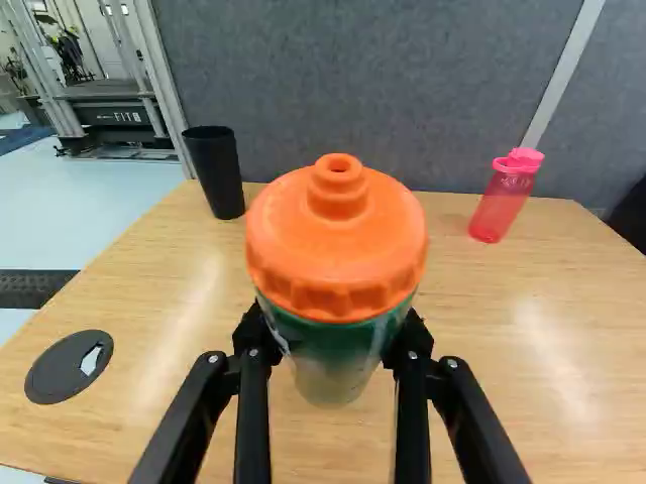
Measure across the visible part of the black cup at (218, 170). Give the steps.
Actual size ≈ 7.4 cm
Edges: (198, 177), (237, 164)
Size in the image = √((237 − 198)² + (177 − 164)²) = 41 px
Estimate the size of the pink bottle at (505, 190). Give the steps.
Actual size ≈ 16.9 cm
Edges: (486, 241), (522, 148)
Size in the image = √((522 − 486)² + (241 − 148)²) = 100 px
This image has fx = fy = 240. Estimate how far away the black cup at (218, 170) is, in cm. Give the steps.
Depth = focal length × actual size / size in the image = 240 × 7.4 / 41 = 43.3 cm
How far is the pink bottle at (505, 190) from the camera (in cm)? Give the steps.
Depth = focal length × actual size / size in the image = 240 × 16.9 / 100 = 40.6 cm
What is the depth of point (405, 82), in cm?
50.6
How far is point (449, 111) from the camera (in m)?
0.539
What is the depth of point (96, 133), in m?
2.303
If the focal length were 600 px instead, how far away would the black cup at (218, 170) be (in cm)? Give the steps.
Depth = focal length × actual size / size in the image = 600 × 7.4 / 41 = 108.3 cm
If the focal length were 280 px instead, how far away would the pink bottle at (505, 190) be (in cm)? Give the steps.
Depth = focal length × actual size / size in the image = 280 × 16.9 / 100 = 47.3 cm
